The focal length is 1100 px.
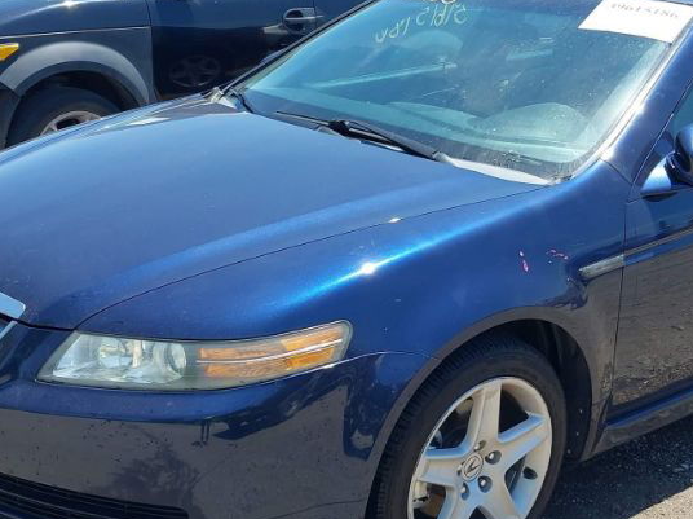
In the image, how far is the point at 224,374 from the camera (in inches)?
101

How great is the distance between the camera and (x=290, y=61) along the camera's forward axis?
4333 mm

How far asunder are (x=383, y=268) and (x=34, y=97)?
4.14 m

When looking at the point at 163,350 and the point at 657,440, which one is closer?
the point at 163,350

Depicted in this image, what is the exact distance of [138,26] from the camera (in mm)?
6509

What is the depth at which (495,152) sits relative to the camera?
3347 millimetres

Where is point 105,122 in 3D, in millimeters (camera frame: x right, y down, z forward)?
(-888, -505, 4074)

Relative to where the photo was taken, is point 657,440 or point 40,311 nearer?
point 40,311

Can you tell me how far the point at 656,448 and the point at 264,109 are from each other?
189 centimetres

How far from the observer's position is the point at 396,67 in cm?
391

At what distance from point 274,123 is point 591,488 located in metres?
1.64

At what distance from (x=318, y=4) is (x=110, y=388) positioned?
16.2ft

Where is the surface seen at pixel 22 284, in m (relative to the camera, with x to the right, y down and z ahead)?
(-0.82, 0.06, 2.81)

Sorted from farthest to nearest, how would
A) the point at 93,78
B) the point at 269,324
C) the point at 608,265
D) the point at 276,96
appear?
the point at 93,78, the point at 276,96, the point at 608,265, the point at 269,324

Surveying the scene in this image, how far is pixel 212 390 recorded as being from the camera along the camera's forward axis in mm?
2551

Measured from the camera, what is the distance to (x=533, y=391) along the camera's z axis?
3.07 m

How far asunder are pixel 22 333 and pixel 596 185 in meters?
1.64

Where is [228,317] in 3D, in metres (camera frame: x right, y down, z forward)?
(-0.28, 0.14, 2.59)

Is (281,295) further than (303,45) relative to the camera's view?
No

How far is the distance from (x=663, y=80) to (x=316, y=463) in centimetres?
169

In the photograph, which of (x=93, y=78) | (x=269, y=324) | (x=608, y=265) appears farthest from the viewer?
(x=93, y=78)

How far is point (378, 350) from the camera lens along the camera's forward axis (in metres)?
2.65

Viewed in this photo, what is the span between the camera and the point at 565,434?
3.25m
